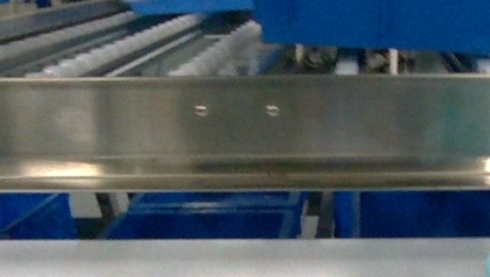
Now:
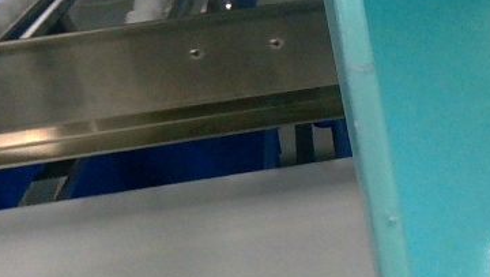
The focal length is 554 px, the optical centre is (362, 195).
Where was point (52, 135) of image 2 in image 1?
[62, 168]
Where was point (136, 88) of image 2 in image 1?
[145, 134]
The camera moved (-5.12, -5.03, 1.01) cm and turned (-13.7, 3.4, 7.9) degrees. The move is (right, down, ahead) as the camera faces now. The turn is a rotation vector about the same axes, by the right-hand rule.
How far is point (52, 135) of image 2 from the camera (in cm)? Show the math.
In image 1: (62, 168)
Lens distortion: small
Without the rotation = (62, 168) rotated by (13.7, -3.4, -7.9) degrees = (-3, 76)
Shift in y = 76 - 135 = -59 px
Pixels from centre = 76 - 195 = -119 px
Depth = (focal length × move down - pixels from centre × move ahead) / shift = (554 × (-5.03) - (-119) × 1.01) / (-59) = (-2786.62 - (-120.19)) / (-59) = -2666.43 / (-59) = 45.2 cm
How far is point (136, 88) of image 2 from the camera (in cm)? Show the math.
In image 1: (145, 134)
Lens distortion: small
Without the rotation = (145, 134) rotated by (13.7, -3.4, -7.9) degrees = (77, 27)
Shift in y = 27 - 88 = -61 px
Pixels from centre = 27 - 195 = -168 px
Depth = (focal length × move down - pixels from centre × move ahead) / shift = (554 × (-5.03) - (-168) × 1.01) / (-61) = (-2786.62 - (-169.68)) / (-61) = -2616.94 / (-61) = 42.9 cm
